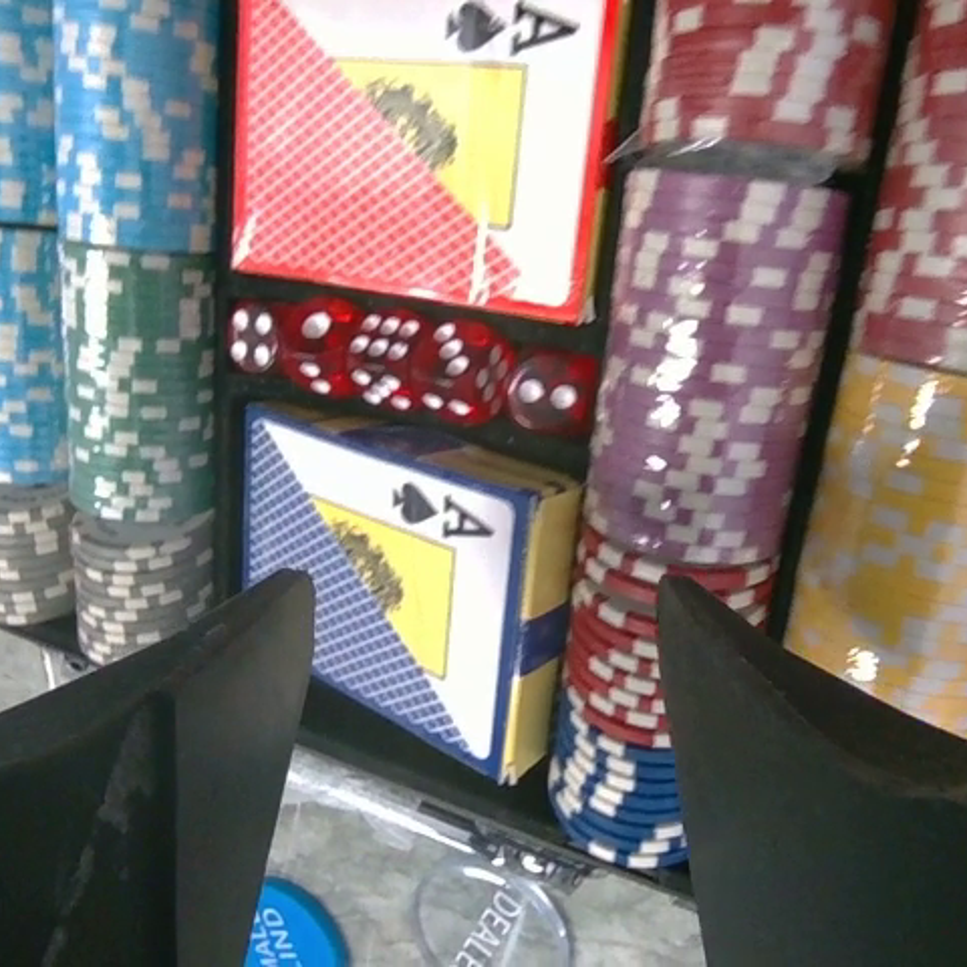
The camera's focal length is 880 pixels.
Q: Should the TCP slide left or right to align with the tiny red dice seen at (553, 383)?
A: right
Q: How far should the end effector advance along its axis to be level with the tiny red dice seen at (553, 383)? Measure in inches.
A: 2.1 inches
